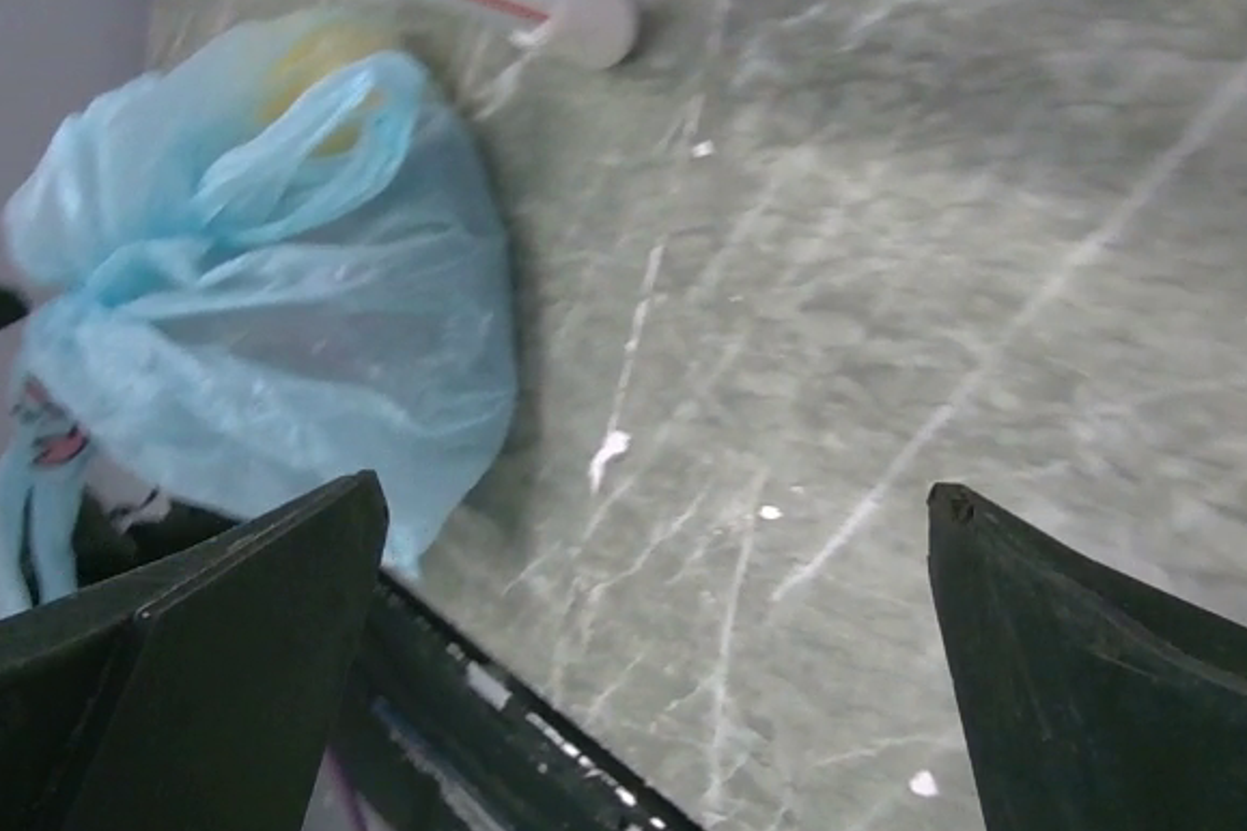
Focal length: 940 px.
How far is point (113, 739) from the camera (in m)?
0.081
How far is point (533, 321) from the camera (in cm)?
42.7
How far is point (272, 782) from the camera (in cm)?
11.2
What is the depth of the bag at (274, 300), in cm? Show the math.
Physical size: about 20.4 cm
Edge pixels: (27, 328), (509, 275)
Size in the image = sqrt((509 - 27)^2 + (328 - 275)^2) = 485 px
Distance from the camera = focal length * physical size / size in the image = 940 * 20.4 / 485 = 39.5 cm
